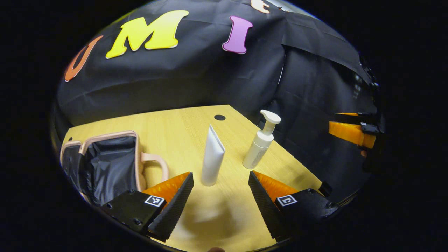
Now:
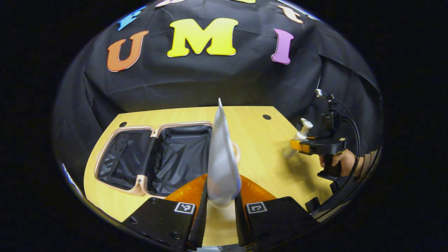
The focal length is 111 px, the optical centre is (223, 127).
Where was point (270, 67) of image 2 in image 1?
[221, 58]
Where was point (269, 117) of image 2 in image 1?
[223, 117]
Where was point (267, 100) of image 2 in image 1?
[220, 98]
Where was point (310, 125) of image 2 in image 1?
[277, 119]
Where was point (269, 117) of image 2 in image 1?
[223, 118]
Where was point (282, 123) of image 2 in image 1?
[240, 123]
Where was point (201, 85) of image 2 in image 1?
[136, 87]
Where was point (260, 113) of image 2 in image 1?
[211, 114]
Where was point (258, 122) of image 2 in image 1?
[208, 124]
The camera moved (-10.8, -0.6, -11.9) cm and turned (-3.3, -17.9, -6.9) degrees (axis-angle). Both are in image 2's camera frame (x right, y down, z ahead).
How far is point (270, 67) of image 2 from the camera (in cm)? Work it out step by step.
Match in image 1: (221, 58)
Lens distortion: too large to triangulate
Depth ≈ 51.9 cm
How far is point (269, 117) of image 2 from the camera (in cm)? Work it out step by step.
Match in image 1: (223, 117)
Lens distortion: small
Corrected for the turn = (223, 117) rotated by (3.3, 17.9, 6.9) degrees = (261, 112)
Shift in x = 261 − 269 = -8 px, too small to triangulate
Depth ≈ 60.9 cm
